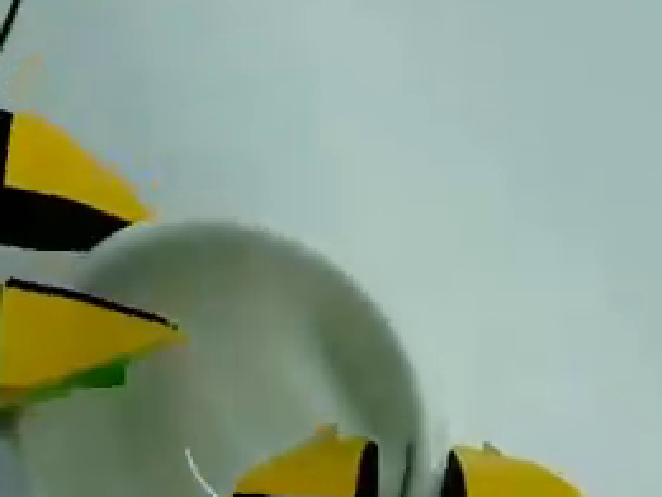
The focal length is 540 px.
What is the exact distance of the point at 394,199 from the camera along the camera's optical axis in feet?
0.596

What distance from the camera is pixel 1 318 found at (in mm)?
94

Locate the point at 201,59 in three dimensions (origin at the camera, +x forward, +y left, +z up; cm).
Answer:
(21.4, 5.7, 7.8)

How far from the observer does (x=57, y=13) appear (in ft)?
0.791

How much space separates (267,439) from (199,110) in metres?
0.131

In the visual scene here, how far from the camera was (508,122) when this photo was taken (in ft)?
0.605

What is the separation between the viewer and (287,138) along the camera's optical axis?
195 millimetres

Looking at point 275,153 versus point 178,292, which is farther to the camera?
point 275,153

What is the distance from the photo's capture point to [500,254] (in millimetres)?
170

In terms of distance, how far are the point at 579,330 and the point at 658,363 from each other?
0.031m

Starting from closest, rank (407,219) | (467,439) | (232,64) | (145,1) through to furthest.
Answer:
(467,439)
(407,219)
(232,64)
(145,1)

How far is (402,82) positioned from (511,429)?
0.429 ft

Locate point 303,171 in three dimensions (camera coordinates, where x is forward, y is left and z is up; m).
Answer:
(0.190, 0.010, 0.027)

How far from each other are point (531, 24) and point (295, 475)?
0.632 ft

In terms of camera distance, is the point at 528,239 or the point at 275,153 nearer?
the point at 528,239

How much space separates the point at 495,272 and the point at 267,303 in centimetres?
8.1

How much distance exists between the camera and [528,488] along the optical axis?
86 mm

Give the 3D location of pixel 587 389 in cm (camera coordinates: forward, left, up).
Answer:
(15.2, -7.9, -4.7)

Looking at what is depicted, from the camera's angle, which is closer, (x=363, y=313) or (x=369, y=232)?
(x=363, y=313)

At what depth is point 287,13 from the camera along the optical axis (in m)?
0.215

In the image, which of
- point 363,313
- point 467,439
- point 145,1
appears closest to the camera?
point 363,313

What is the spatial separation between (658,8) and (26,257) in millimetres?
295

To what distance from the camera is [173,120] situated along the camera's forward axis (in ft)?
0.674
